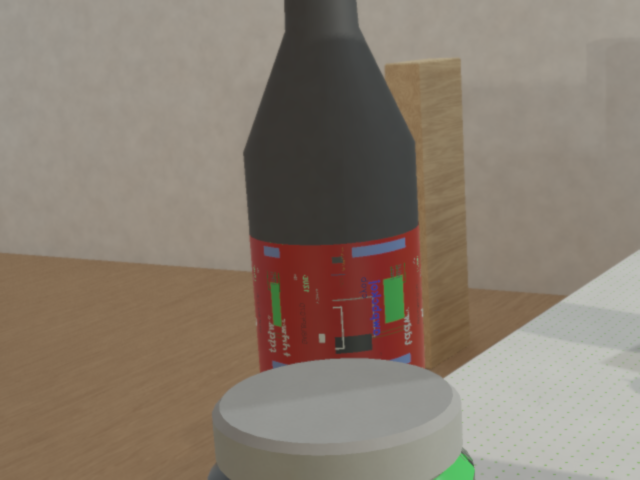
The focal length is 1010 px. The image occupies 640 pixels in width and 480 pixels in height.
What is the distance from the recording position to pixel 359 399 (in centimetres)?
25.3

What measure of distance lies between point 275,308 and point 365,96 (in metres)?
0.098

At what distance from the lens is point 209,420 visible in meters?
2.620

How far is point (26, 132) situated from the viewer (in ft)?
15.463

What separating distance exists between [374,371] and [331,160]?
15.0 cm

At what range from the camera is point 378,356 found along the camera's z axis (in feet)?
1.400

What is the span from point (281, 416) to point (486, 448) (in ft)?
1.137

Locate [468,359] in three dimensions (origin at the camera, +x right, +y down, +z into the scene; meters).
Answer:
(0.438, 0.352, 2.965)

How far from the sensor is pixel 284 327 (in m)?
0.429

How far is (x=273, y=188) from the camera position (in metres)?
0.417

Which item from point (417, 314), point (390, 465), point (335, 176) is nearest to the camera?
point (390, 465)

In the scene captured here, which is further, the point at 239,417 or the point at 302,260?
the point at 302,260

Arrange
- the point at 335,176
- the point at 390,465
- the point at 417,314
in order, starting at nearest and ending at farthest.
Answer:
the point at 390,465 < the point at 335,176 < the point at 417,314

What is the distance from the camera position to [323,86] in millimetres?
412

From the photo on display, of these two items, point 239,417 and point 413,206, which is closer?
point 239,417

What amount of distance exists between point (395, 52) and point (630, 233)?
1065mm

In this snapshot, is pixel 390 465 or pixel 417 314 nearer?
pixel 390 465

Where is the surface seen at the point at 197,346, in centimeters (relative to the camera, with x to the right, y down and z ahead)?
(-39.7, 34.5, 325.6)

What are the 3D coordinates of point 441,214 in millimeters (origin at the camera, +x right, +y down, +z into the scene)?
(348, -73, 2879)

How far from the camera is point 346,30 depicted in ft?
1.378

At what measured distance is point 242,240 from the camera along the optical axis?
4.227m

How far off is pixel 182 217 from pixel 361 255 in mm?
3993

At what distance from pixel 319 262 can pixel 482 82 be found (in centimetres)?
325.3
